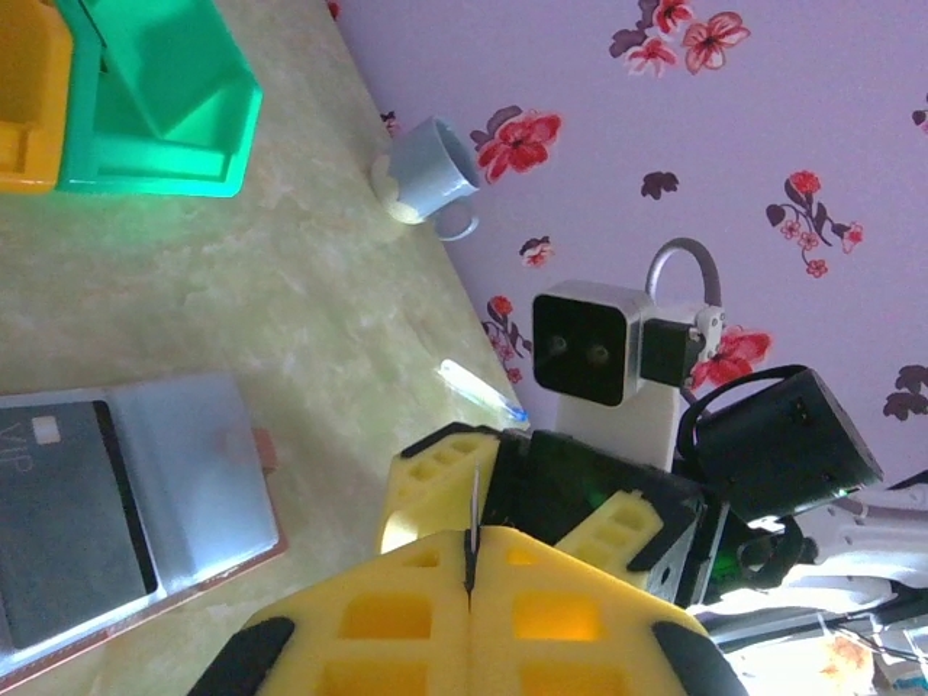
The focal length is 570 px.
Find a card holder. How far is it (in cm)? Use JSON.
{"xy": [203, 485], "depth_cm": 27.3}
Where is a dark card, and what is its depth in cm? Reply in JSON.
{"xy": [64, 515], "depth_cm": 21.7}
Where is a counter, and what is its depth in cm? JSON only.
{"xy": [292, 321], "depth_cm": 40.5}
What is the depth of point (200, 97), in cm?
34.5
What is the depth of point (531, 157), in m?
0.714
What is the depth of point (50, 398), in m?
0.231
